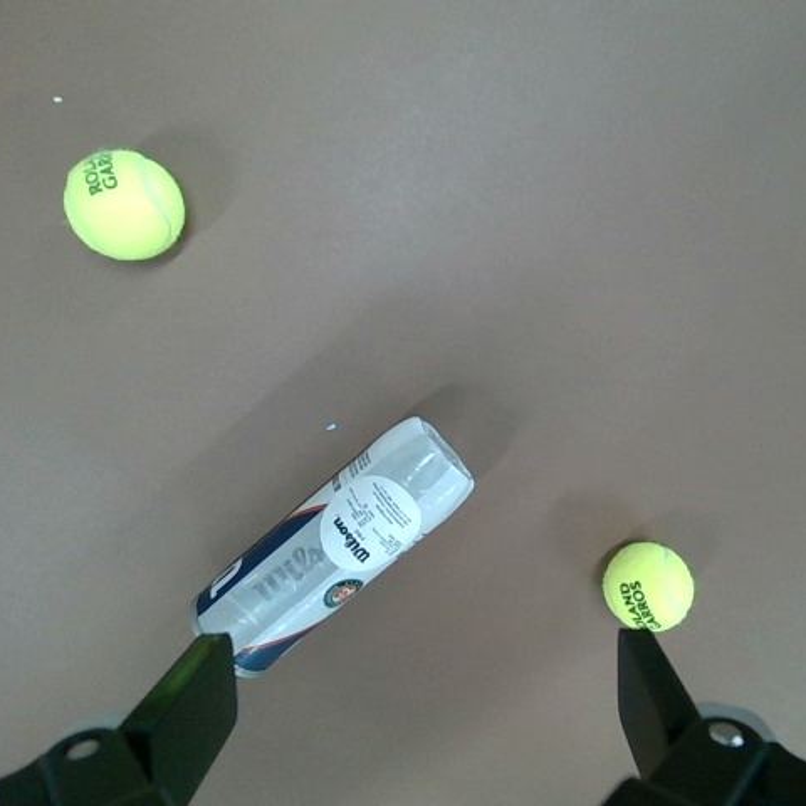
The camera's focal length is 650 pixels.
1. How far would the fingers have to move in a straight line to touch the tennis can at x=334, y=546, in millimetres? Roughly is fine.
283
